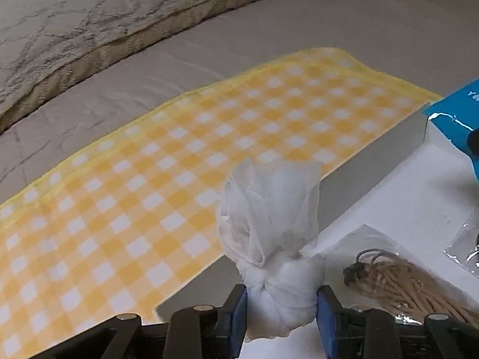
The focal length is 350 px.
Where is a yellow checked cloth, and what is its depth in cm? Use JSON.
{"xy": [109, 234], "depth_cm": 29.8}
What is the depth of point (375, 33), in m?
0.582
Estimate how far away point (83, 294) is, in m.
0.256
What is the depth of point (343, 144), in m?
0.361
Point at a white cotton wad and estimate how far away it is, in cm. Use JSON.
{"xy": [266, 217], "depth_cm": 13.6}
